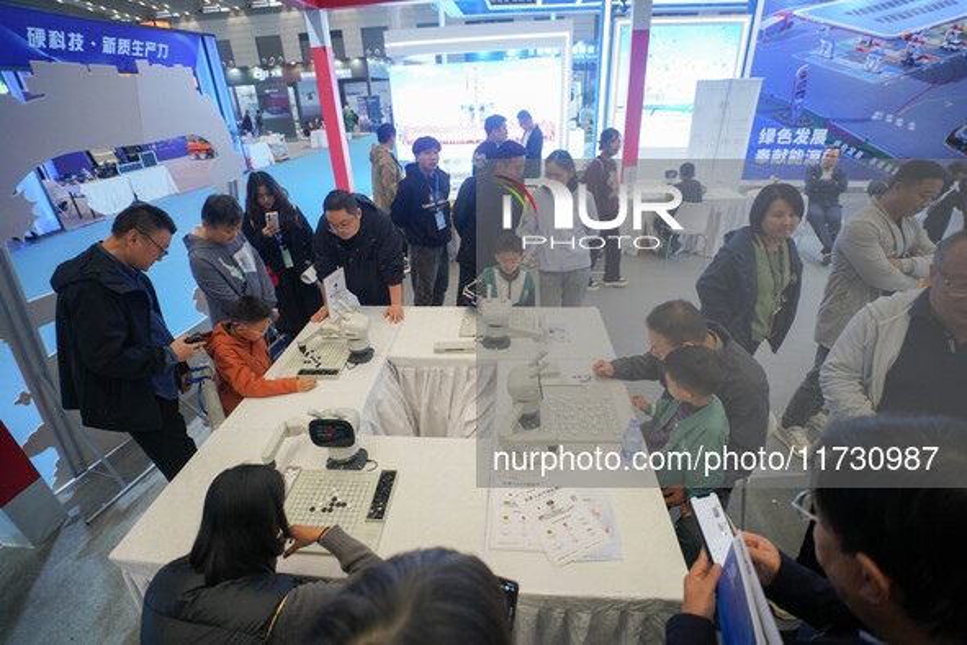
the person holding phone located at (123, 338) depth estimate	311 cm
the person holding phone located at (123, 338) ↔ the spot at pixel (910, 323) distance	410 cm
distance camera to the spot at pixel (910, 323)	247 cm
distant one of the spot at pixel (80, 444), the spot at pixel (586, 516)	The spot at pixel (80, 444)
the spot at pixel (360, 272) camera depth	458 cm
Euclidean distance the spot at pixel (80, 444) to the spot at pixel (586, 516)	412 cm
